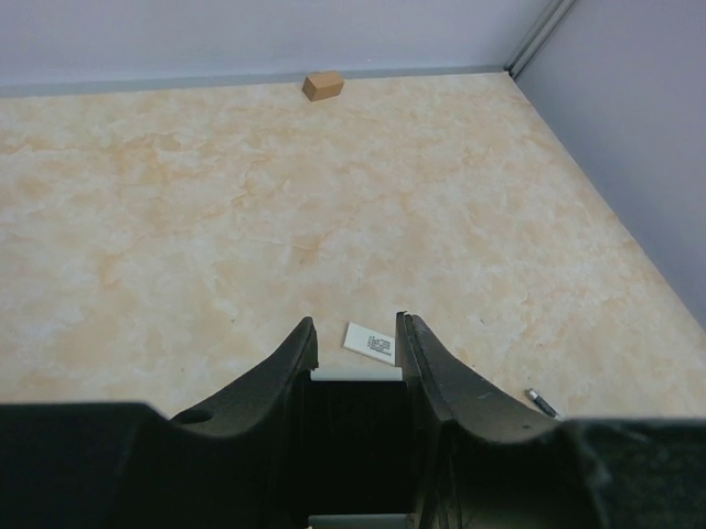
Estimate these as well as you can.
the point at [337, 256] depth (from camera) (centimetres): 53.4
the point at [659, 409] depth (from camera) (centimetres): 58.9
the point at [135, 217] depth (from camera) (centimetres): 47.3
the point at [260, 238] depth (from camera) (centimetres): 51.2
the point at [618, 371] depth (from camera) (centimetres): 59.6
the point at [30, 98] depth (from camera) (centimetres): 49.9
